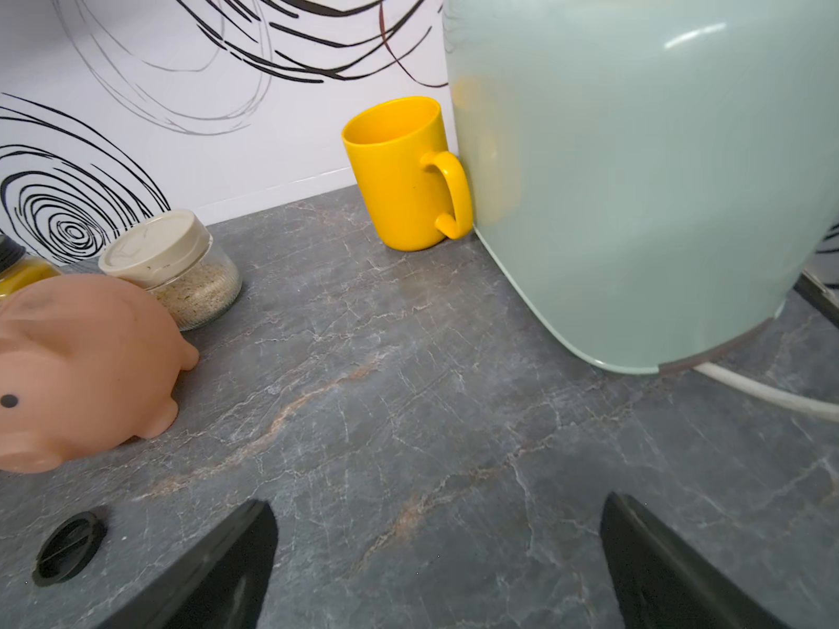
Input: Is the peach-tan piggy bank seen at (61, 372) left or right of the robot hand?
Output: Left.
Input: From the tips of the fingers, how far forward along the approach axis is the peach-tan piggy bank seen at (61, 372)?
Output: 9.8 cm.
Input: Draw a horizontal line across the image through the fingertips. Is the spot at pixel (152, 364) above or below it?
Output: Above.
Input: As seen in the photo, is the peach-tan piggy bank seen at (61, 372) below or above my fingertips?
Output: Above.
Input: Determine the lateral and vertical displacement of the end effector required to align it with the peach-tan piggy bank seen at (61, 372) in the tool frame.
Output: Left 21.2 cm, down 2.8 cm.
